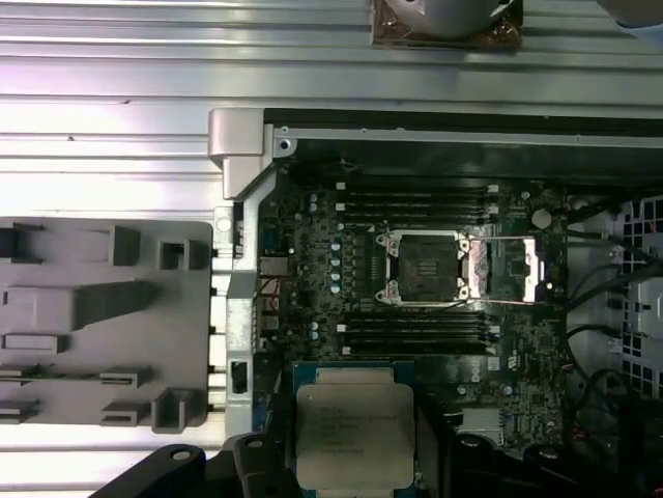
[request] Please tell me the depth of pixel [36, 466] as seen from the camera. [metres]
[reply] 0.416 m
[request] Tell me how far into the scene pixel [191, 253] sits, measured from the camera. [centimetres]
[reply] 38.8 cm
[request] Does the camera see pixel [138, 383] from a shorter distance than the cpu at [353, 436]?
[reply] No
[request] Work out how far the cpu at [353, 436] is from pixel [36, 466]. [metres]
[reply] 0.436 m
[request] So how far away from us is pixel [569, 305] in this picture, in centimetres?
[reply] 38.9 cm
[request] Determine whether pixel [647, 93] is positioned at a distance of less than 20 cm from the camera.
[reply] No
